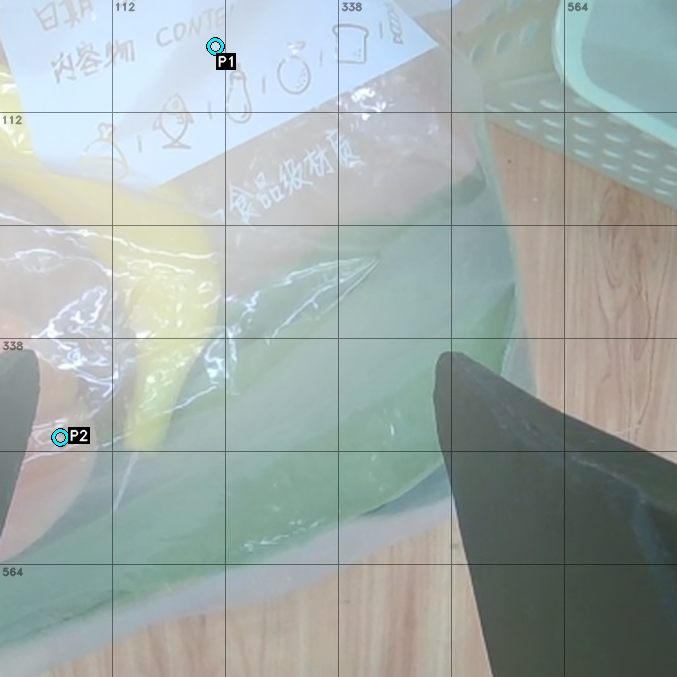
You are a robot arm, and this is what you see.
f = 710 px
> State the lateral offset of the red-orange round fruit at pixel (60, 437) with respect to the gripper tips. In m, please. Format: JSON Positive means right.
{"right_m": -0.048}
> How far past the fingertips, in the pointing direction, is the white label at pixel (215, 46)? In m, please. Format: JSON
{"estimate_m": 0.059}
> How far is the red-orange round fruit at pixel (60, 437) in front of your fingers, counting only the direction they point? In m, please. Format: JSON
{"estimate_m": 0.008}
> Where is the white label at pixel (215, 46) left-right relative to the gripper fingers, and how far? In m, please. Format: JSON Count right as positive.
{"right_m": -0.004}
